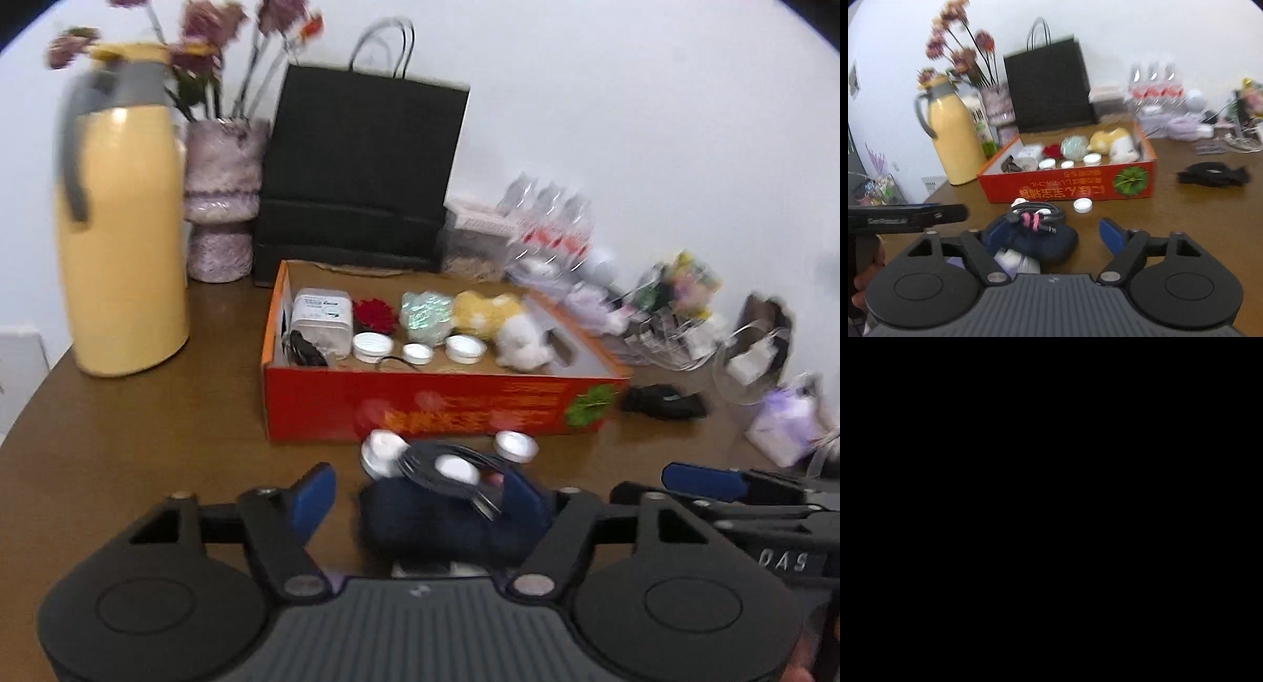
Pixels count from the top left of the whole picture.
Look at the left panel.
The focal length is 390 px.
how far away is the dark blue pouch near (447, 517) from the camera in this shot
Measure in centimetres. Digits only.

22.0

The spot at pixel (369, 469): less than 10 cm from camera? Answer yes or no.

No.

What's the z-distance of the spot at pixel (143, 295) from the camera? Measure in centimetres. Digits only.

28.1

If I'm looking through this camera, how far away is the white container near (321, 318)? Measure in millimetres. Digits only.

374

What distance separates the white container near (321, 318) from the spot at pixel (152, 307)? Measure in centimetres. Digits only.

17.0

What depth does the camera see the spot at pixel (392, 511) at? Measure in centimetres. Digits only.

21.9

